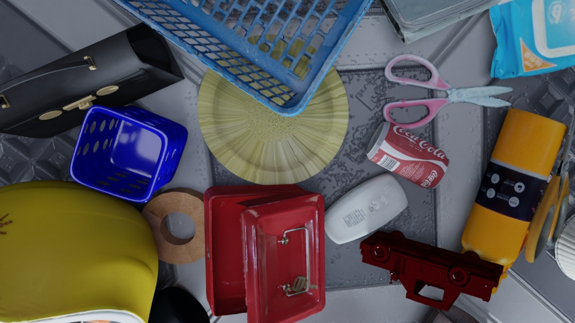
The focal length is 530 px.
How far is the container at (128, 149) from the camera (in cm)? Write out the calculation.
Opposite edges: (78, 135), (177, 169)
True size across the line of sight ≈ 11.7 cm
Size in pixels = √((177 - 78)² + (169 - 135)²) = 105 px
Depth = focal length · true size / size in pixels = 530 · 11.7 / 105 = 59.1 cm
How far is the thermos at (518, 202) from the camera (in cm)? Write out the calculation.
Opposite edges: (539, 115), (485, 260)
True size across the line of sight ≈ 19.8 cm
Size in pixels = √((539 - 485)² + (260 - 115)²) = 155 px
Depth = focal length · true size / size in pixels = 530 · 19.8 / 155 = 67.7 cm
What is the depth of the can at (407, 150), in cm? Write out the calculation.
Opposite edges: (372, 136), (443, 175)
True size across the line of sight ≈ 10.2 cm
Size in pixels = √((443 - 372)² + (175 - 136)²) = 81 px
Depth = focal length · true size / size in pixels = 530 · 10.2 / 81 = 66.7 cm
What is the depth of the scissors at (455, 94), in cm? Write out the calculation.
Opposite edges: (392, 82), (509, 86)
True size across the line of sight ≈ 14.6 cm
Size in pixels = √((509 - 392)² + (86 - 82)²) = 117 px
Depth = focal length · true size / size in pixels = 530 · 14.6 / 117 = 66.1 cm
